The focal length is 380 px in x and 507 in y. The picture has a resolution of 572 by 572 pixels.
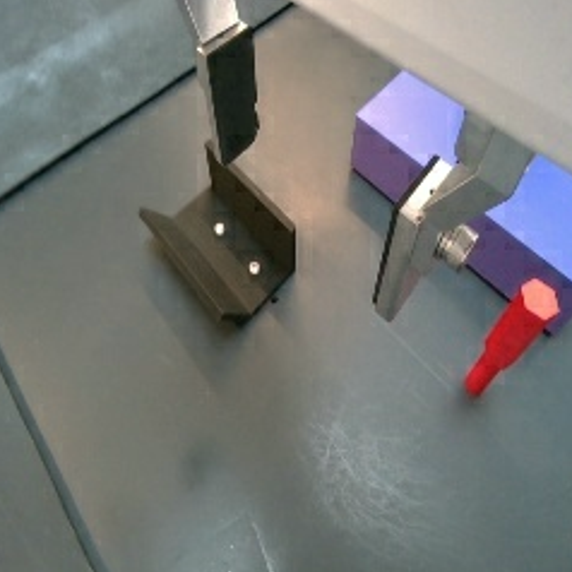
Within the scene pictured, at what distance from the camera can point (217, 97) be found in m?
0.154

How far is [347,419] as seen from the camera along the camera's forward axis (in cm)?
29.7

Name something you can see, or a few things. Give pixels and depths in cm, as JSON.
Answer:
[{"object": "dark fixture", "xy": [227, 251], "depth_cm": 36.3}]

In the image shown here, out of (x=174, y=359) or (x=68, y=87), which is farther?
(x=68, y=87)

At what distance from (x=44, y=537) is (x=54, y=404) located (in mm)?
84

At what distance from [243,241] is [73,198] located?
195mm

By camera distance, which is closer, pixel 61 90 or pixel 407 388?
pixel 407 388

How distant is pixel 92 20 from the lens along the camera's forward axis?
44.3cm

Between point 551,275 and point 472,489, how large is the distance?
0.142 metres

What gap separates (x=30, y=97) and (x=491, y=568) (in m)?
0.555

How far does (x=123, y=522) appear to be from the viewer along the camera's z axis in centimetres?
26.7

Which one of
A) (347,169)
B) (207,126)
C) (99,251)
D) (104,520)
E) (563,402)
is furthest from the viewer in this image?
(207,126)

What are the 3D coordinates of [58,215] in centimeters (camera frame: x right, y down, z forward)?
(-23.8, -5.6, 39.1)

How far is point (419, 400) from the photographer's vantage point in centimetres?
30.4

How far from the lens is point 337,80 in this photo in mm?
486

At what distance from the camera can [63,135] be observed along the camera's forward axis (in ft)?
1.412

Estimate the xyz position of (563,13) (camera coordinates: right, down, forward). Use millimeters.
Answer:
(40, -30, 54)

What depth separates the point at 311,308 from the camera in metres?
0.341
